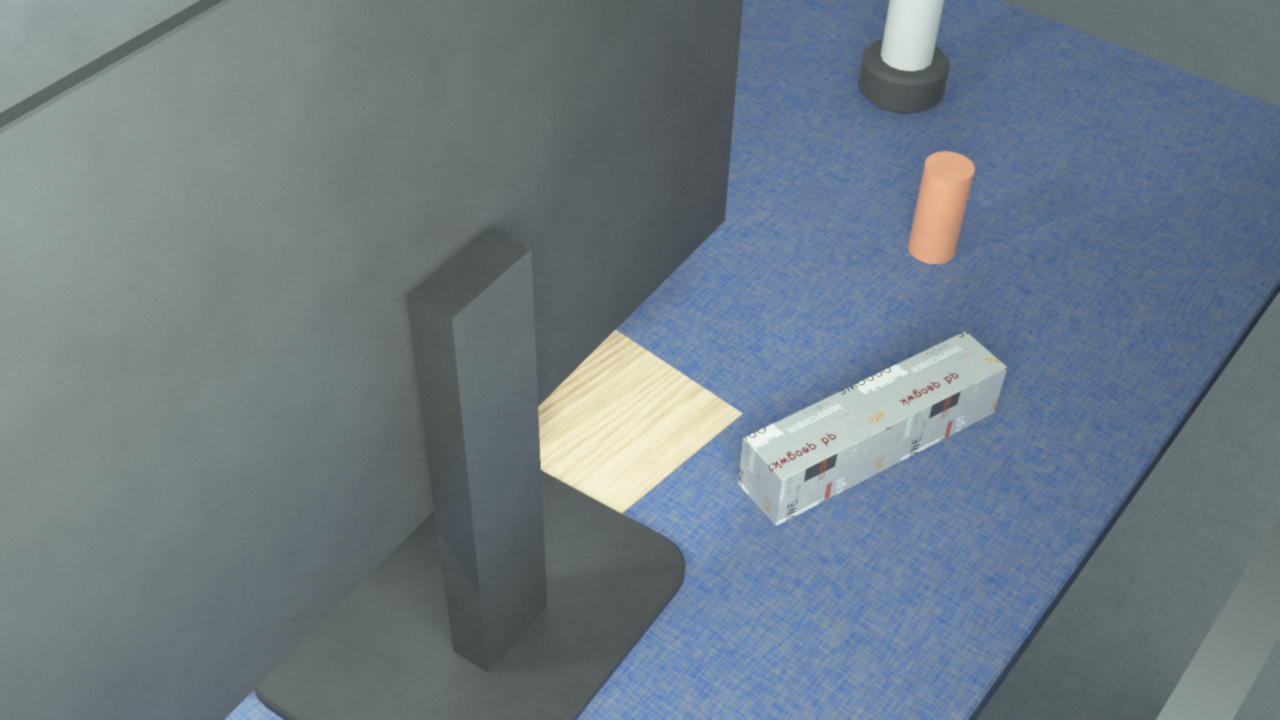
Prompt: What's the z-distance of the box at (869, 427) from the camera? Use a full sentence.
Response: In this image, the depth of the box at (869, 427) is roughly 85.7 cm.

Prompt: delta depth the cylinder at (940, 207) vs the spot at (523, 76)? Use a full sentence.
Response: The difference in camera distance, the cylinder at (940, 207) minus the spot at (523, 76), is 40.6 cm.

Prompt: Which object has the greater depth, the spot at (942, 204) or the spot at (237, 389)? Use a full sentence.
Response: In terms of distance to the camera, between the spot at (942, 204) and the spot at (237, 389) the larger belongs to the spot at (942, 204).

Prompt: Check which of the spot at (8, 197) and the spot at (248, 567) is farther from the camera. Use a full sentence.
Response: Between the spot at (8, 197) and the spot at (248, 567), the greater distance from the camera belongs to the spot at (248, 567).

Prompt: What depth does the camera see the spot at (229, 211) at? Use a full sentence.
Response: The distance between the lens and the spot at (229, 211) is 47.4 cm.

Prompt: Measure the straight-line distance from the box at (869, 427) to the cylinder at (940, 207). Use a full sentence.
Response: As the crow flies, the box at (869, 427) to the cylinder at (940, 207) is 22.3 cm.

Prompt: How far from the spot at (8, 197) is the spot at (942, 204)? Use a full sentence.
Response: The distance of the spot at (942, 204) from the spot at (8, 197) is about 72.9 cm.

